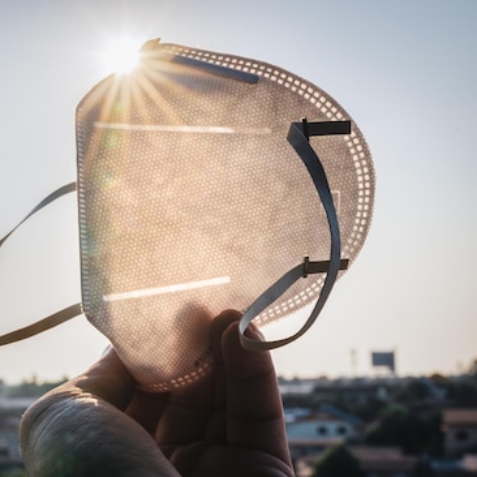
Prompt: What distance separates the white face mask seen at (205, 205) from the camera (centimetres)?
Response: 56.2

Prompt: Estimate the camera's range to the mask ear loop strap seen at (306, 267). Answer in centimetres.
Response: 55.9

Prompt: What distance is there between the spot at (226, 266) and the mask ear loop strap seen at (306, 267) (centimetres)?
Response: 3.6

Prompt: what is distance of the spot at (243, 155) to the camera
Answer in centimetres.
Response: 56.0

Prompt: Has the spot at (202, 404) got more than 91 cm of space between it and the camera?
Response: no

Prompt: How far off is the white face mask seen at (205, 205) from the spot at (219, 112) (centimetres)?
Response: 4.2

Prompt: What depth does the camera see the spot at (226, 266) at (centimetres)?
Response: 56.3

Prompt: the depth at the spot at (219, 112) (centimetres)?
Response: 56.2

